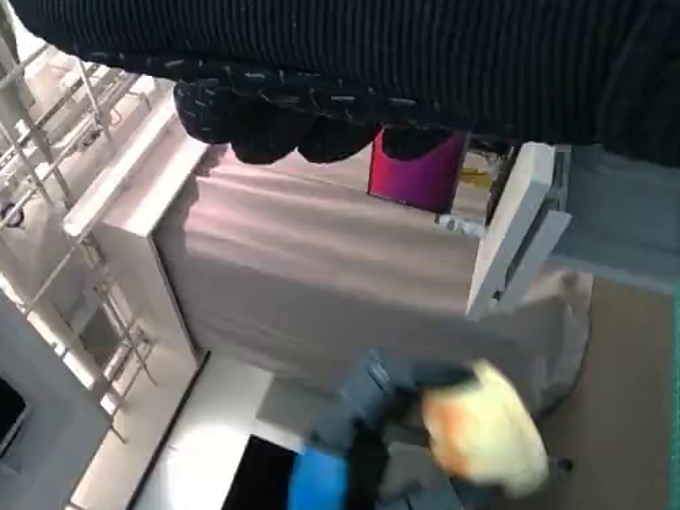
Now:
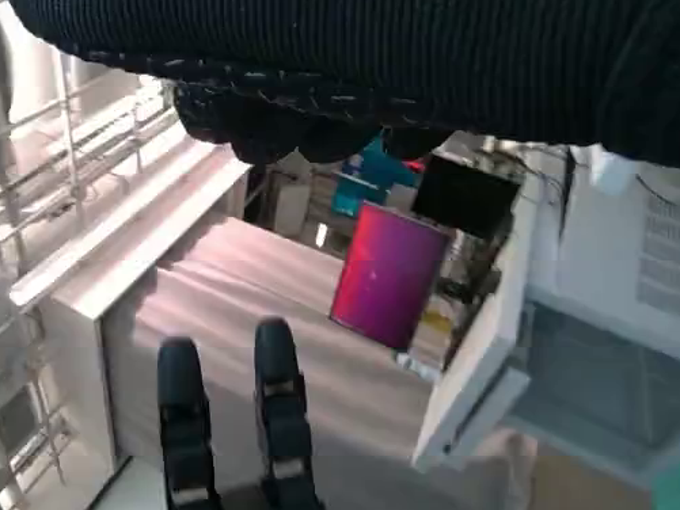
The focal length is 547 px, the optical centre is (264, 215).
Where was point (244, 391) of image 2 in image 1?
[306, 278]
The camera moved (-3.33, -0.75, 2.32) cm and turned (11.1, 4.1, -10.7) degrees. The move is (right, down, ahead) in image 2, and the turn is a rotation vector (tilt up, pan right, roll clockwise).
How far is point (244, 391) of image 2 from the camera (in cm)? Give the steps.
Match in image 1: (306, 278)
Lens distortion: small
With the camera's turn undone = (306, 278) rotated by (-11.1, -4.1, 10.7) degrees = (245, 392)
Disparity in x = 245 - 244 = 1 px, too small to triangulate
Estimated depth ≈ 321.2 cm
